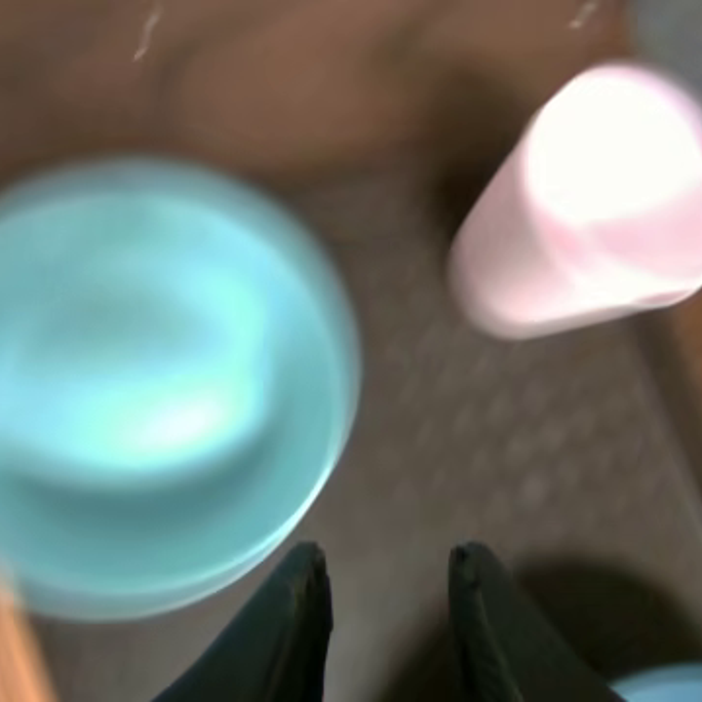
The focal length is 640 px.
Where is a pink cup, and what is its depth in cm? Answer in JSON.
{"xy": [603, 225], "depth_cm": 23.7}
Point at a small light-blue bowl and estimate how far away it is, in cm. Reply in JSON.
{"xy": [117, 396], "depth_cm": 21.6}
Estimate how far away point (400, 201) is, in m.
0.271
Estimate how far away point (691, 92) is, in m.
0.314
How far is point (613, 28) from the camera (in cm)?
33.6
